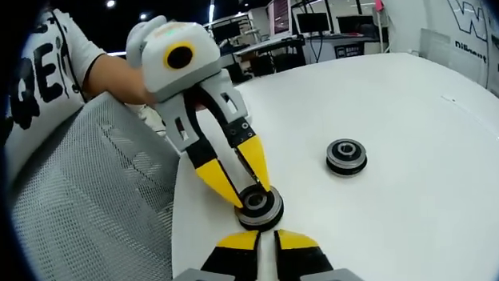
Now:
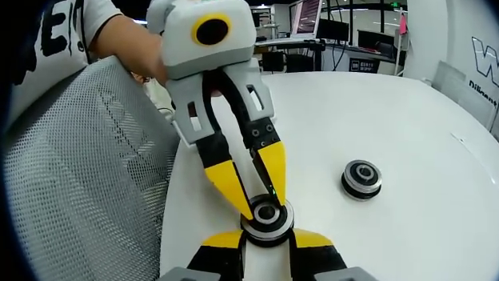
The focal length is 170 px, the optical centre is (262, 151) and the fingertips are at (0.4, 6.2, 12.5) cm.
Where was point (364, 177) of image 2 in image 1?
[346, 154]
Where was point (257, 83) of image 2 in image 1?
[230, 90]
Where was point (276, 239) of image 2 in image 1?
[266, 223]
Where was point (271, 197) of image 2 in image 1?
[258, 186]
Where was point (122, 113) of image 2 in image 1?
[123, 140]
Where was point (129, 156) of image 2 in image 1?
[140, 181]
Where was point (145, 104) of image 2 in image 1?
[142, 129]
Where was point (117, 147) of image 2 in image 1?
[124, 171]
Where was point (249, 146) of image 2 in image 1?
[232, 145]
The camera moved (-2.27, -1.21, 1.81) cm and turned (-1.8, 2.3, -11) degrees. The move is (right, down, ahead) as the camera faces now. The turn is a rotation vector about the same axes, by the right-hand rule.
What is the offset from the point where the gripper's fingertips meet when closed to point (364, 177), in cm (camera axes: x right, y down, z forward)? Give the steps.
Match in image 1: (346, 154)
Lens distortion: too large to triangulate
Depth by eye ≈ 13.8 cm
Right of the camera ≈ 9.6 cm
Down from the camera ≈ 2.5 cm
From the fingertips = (right, down, depth) - fingertips = (9.6, 2.5, 13.8) - (0.4, 6.2, 12.5) = (9.2, -3.7, 1.3) cm
Would closing now pinch that exact spot? no
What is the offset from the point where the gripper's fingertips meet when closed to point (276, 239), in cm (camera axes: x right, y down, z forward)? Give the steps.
Match in image 1: (266, 223)
Lens distortion: too large to triangulate
Depth by eye ≈ 11.3 cm
Right of the camera ≈ 1.1 cm
Down from the camera ≈ 6.6 cm
From the fingertips = (right, down, depth) - fingertips = (1.1, 6.6, 11.3) - (0.4, 6.2, 12.5) = (0.7, 0.4, -1.2) cm
Would closing now pinch that exact spot? yes
